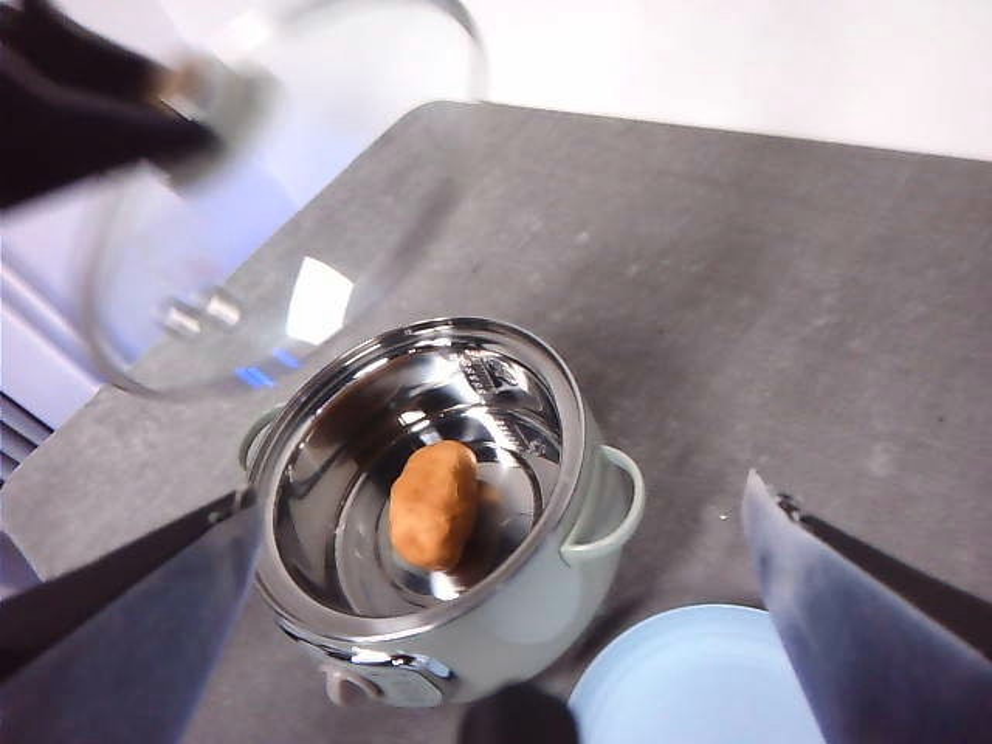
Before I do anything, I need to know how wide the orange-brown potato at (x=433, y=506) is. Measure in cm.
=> 6.1 cm
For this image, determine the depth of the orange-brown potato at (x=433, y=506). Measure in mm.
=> 459 mm
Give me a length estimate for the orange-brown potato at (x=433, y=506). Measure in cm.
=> 8.9 cm
